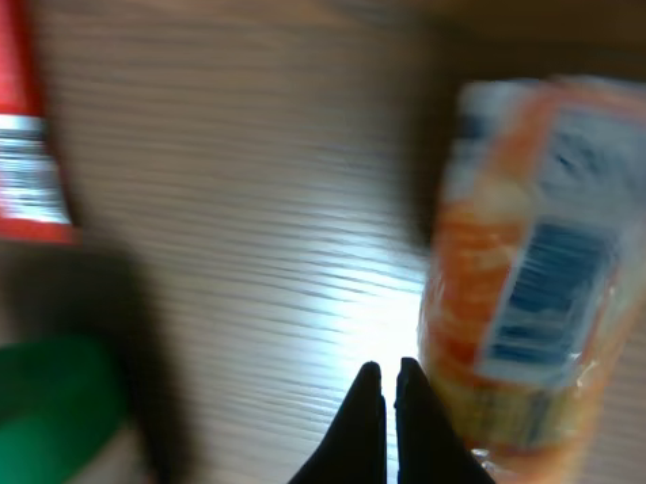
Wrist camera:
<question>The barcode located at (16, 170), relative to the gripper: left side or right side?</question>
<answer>Left.</answer>
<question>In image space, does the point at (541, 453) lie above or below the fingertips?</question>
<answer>Below.</answer>
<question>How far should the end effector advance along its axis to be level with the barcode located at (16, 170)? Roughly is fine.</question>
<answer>0.05 m.</answer>
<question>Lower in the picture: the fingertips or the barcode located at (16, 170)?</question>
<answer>The fingertips.</answer>
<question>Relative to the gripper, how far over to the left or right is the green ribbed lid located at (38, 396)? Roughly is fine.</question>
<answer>Left: 0.09 m.</answer>
